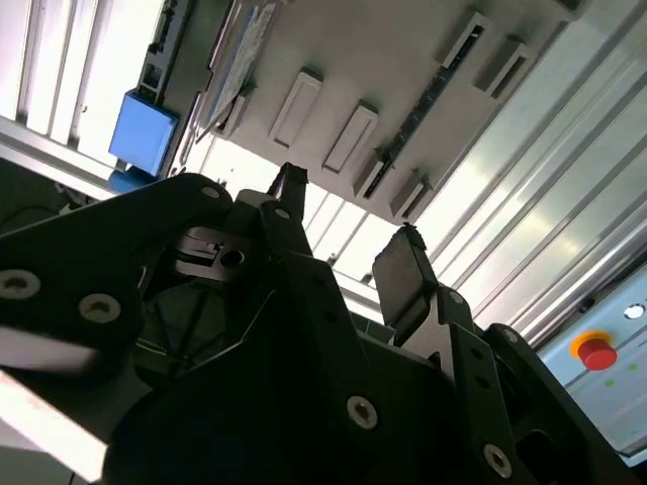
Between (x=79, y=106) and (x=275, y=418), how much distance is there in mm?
326

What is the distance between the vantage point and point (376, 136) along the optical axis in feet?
0.99

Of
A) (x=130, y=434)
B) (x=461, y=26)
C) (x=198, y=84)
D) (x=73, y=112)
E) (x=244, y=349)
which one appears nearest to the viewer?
(x=130, y=434)

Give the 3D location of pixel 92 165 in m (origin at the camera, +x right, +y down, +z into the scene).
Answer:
(-0.189, -0.062, 0.328)

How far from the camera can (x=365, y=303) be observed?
1.317 feet

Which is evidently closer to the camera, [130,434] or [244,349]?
[130,434]

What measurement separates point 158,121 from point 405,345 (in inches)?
4.72

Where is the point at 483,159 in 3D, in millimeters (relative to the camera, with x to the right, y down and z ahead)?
(130, -65, 320)

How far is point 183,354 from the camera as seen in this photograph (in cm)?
116.4

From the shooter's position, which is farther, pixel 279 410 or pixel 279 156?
pixel 279 156

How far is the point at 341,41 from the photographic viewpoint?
10.59 inches

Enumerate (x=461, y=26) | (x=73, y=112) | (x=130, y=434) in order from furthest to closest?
(x=73, y=112) → (x=461, y=26) → (x=130, y=434)

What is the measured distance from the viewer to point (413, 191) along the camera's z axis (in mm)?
302

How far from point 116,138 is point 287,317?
118mm

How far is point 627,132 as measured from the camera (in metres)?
0.31

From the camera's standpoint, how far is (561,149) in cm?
31.4

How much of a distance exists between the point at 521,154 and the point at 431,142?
0.249 feet

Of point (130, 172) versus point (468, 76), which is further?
point (468, 76)

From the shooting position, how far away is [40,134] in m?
0.32

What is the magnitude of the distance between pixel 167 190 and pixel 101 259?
0.03m

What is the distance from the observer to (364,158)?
31.0cm

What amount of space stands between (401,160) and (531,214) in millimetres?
129

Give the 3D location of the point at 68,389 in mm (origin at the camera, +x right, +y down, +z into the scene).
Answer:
(-37, 22, 58)
